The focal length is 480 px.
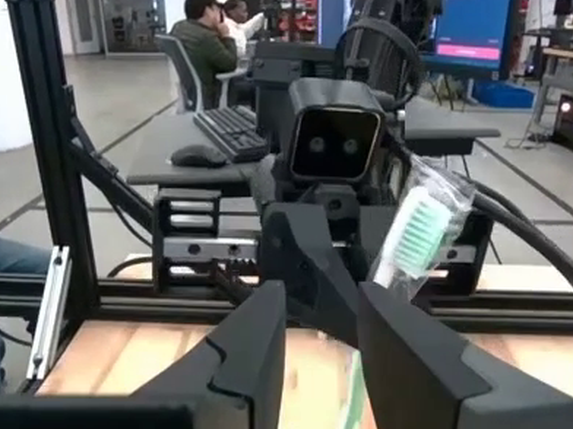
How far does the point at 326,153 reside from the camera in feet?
0.854

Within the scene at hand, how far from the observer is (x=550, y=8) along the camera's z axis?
202.24 inches

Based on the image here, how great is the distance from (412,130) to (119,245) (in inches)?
76.31

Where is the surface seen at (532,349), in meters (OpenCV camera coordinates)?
(0.299, 0.164, 0.578)

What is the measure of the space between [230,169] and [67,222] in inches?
17.97

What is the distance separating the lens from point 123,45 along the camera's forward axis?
5.333 metres

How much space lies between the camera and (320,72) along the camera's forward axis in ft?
0.997

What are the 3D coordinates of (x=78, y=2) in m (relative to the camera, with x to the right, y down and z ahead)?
(-2.258, -2.302, 5.072)

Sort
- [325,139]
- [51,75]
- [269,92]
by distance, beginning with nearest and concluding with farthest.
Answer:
1. [325,139]
2. [269,92]
3. [51,75]

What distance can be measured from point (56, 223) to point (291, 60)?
0.383 m

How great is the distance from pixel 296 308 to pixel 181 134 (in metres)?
1.025

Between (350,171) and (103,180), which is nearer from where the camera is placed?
(350,171)

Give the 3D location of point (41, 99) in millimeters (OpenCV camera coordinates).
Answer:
(-258, -121, 492)

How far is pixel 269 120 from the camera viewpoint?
314 mm

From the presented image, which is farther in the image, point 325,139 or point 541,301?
point 541,301

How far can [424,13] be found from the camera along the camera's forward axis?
478 millimetres

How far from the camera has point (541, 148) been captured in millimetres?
4661

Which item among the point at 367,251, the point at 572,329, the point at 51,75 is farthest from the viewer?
the point at 572,329

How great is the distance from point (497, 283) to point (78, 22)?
559.5 cm

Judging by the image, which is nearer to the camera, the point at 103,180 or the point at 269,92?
the point at 269,92

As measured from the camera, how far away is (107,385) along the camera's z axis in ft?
1.646

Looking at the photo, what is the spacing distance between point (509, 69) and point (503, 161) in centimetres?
380.8

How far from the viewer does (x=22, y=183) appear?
3.253 metres
